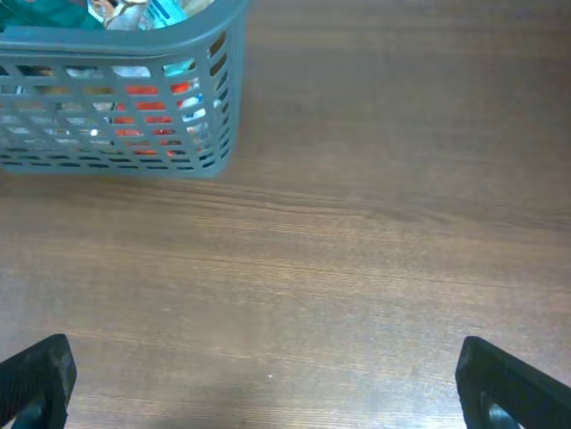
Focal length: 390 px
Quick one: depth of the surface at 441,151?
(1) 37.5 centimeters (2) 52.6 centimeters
2
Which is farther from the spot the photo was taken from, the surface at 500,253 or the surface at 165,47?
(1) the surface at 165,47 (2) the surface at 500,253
2
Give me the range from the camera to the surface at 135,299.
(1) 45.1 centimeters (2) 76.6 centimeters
1
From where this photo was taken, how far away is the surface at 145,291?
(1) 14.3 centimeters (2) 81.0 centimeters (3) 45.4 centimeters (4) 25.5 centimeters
3
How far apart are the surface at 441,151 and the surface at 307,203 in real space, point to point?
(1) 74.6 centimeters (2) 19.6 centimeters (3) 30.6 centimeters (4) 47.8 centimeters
2
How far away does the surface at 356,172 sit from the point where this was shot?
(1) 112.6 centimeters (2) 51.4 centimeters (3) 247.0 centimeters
2
